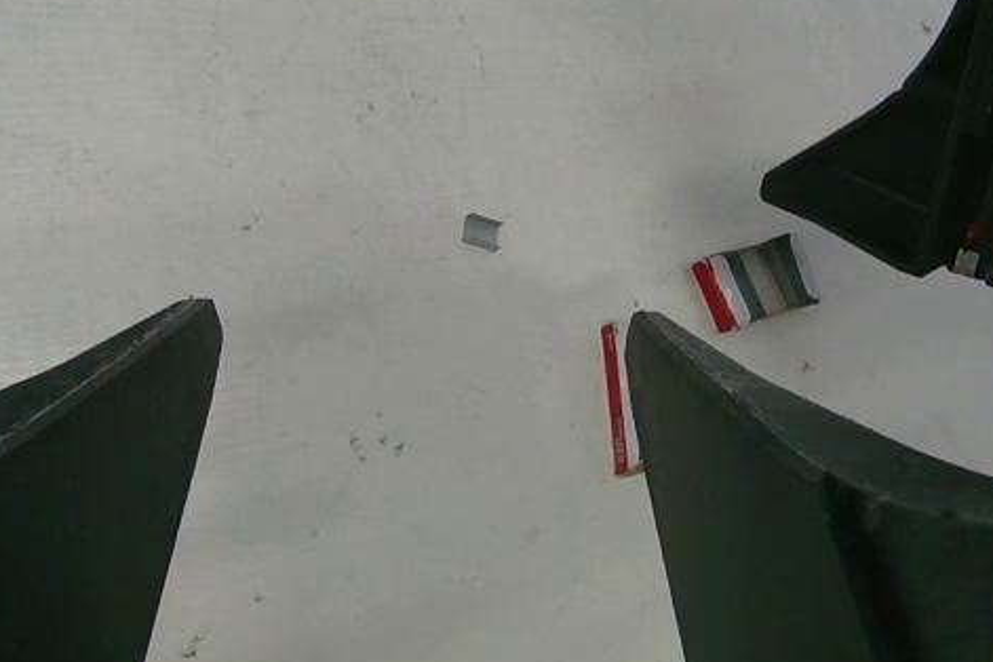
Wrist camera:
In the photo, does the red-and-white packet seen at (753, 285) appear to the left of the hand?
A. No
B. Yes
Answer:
A
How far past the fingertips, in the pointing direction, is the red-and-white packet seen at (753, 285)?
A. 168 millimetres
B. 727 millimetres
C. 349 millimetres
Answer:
A
